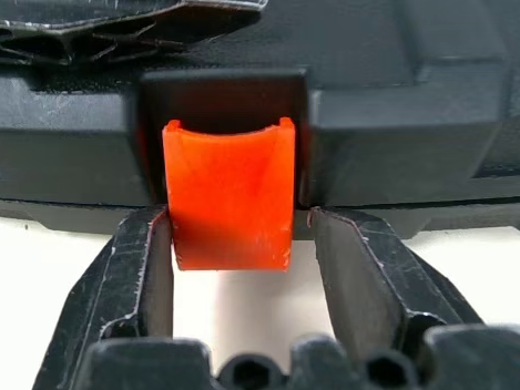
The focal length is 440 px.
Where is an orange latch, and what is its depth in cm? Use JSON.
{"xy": [230, 182], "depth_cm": 9.7}
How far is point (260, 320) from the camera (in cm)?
12.9
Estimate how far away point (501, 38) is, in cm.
8.9
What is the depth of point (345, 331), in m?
0.085
